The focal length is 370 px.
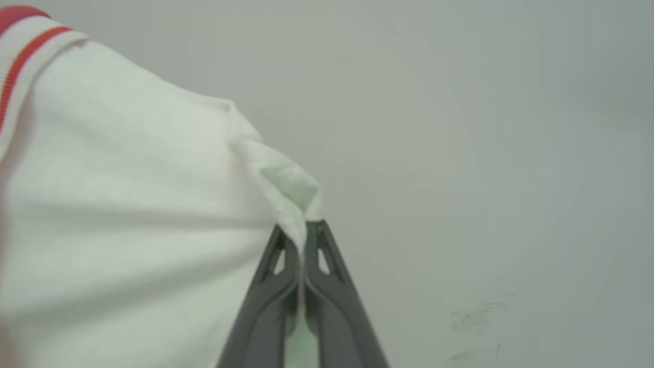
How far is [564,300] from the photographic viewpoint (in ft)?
1.963

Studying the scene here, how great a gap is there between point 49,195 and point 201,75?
0.271 m

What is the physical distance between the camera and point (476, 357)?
620mm

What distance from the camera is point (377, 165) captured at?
45.2 cm

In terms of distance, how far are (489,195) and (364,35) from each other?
26.3 centimetres

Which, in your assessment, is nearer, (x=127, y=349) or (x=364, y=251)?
(x=127, y=349)

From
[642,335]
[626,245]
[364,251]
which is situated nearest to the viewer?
[364,251]

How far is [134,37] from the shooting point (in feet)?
1.160

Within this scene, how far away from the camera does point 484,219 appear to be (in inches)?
20.06

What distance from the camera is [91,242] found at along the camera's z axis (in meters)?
0.135

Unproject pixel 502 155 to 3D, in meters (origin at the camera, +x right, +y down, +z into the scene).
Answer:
(0.217, -0.035, 0.472)

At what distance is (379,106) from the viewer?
424mm

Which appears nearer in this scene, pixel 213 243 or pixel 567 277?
pixel 213 243

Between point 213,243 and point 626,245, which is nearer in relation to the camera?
point 213,243

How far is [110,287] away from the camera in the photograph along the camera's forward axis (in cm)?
13.0

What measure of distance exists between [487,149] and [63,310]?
0.460 metres

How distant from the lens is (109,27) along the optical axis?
345 millimetres

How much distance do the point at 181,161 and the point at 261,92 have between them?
0.914 feet

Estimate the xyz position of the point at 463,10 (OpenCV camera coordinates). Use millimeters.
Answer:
(139, -179, 395)

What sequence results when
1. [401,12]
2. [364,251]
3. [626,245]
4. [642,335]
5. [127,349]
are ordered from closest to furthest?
[127,349], [401,12], [364,251], [626,245], [642,335]

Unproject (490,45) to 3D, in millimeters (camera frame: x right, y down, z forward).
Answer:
(176, -149, 413)

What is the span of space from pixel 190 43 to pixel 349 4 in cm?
16.4
